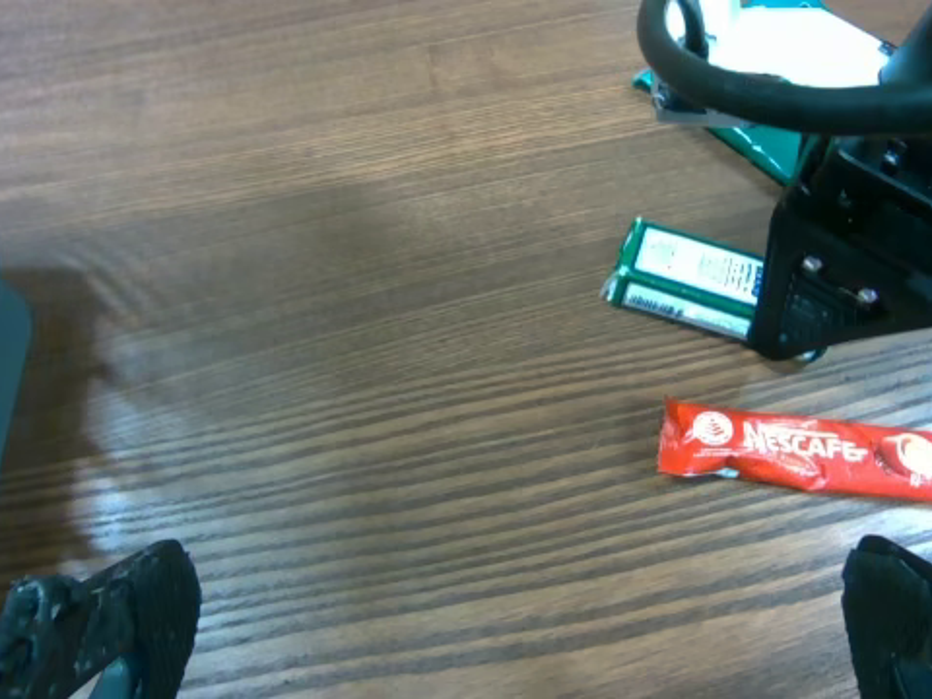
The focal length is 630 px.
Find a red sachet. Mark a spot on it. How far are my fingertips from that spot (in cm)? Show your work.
Where the fingertips would meet: pixel (519, 574), depth ≈ 9.5 cm
Red sachet: pixel (800, 453), depth ≈ 24.6 cm
Ahead = object depth - fingertip depth = 24.6 - 9.5 = 15.1 cm
Right of the fingertips ≈ 10.9 cm
Down from the fingertips ≈ 0.6 cm
Total distance = √(ahead² + right² + down²) = √(15.1² + 10.9² + 0.6²) = 18.6 cm
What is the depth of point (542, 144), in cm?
33.6
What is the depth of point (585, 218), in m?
0.31
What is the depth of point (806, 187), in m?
0.20
